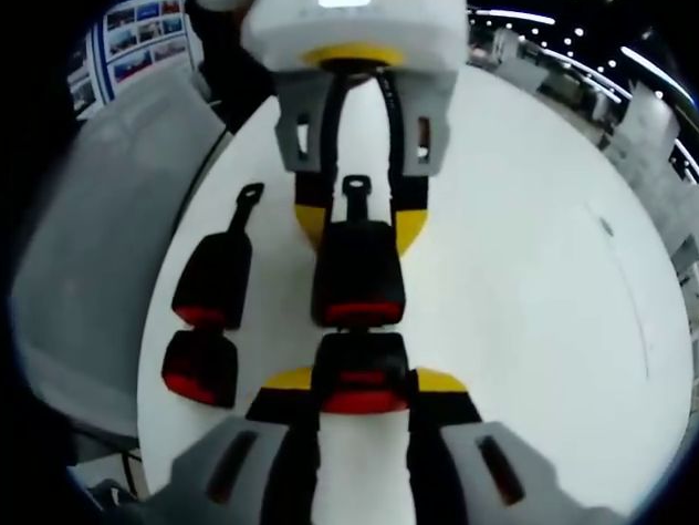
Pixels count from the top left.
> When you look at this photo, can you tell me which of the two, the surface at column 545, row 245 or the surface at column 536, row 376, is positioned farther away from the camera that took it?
surface at column 545, row 245
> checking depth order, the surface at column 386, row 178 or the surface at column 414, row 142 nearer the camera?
surface at column 414, row 142
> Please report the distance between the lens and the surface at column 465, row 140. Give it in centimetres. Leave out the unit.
29.6
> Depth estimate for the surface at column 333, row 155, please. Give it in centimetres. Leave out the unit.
12.7
